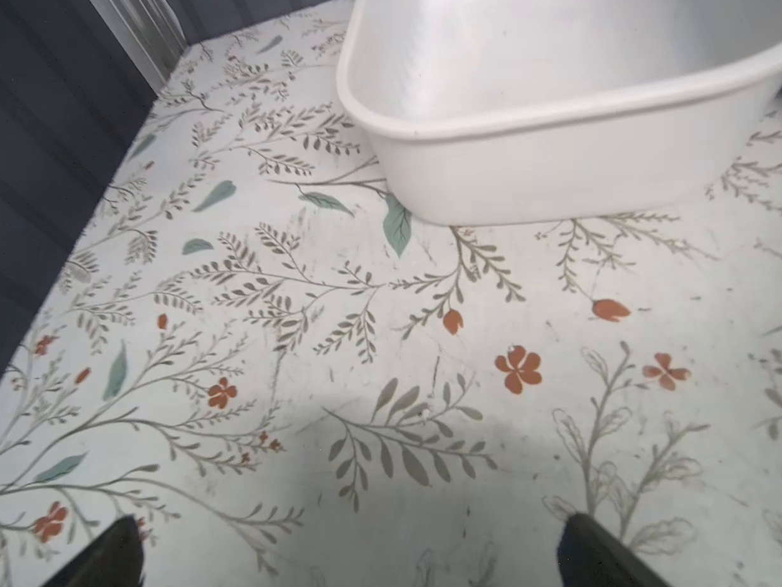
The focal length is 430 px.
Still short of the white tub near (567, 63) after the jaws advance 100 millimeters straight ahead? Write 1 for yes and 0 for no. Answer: 1
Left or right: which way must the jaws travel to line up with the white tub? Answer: right
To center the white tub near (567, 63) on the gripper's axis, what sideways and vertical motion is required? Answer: 120 millimeters to the right, 90 millimeters up
